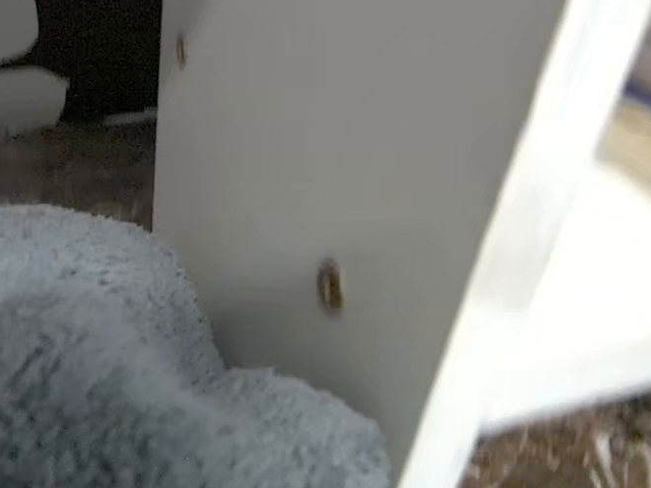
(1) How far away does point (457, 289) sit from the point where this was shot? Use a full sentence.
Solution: From the lens, point (457, 289) is about 7cm away.
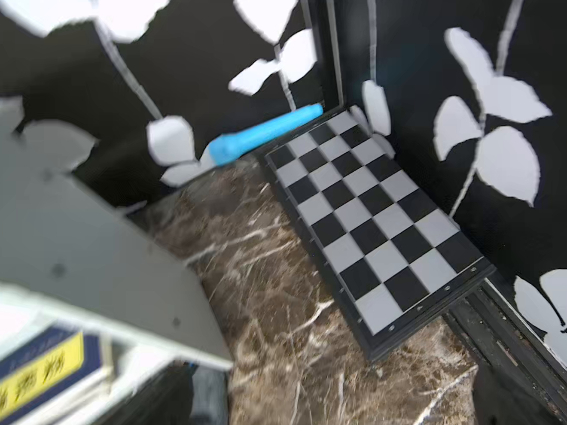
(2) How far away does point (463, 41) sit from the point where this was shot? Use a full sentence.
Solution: From the lens, point (463, 41) is about 25cm away.
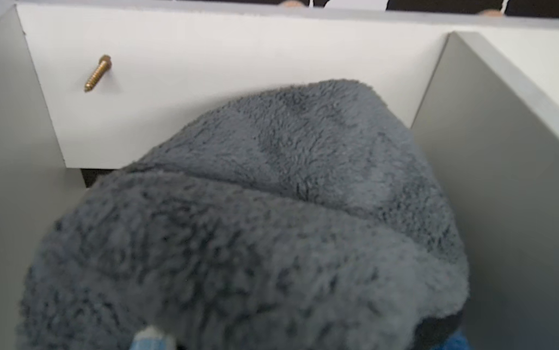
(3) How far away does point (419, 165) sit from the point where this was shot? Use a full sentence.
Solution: From the lens, point (419, 165) is about 13cm away.
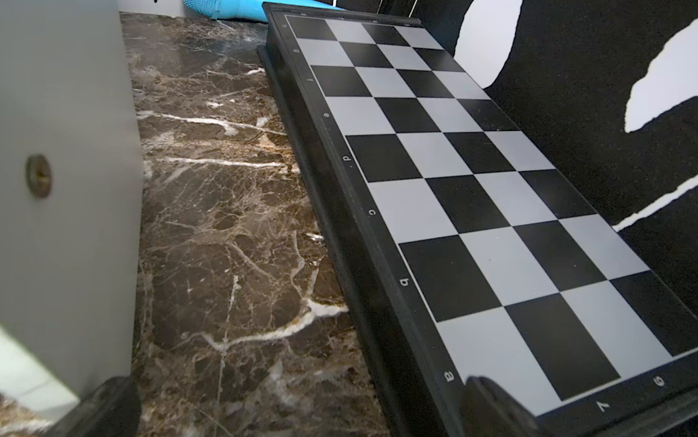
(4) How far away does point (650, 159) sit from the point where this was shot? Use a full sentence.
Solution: From the lens, point (650, 159) is about 26cm away.
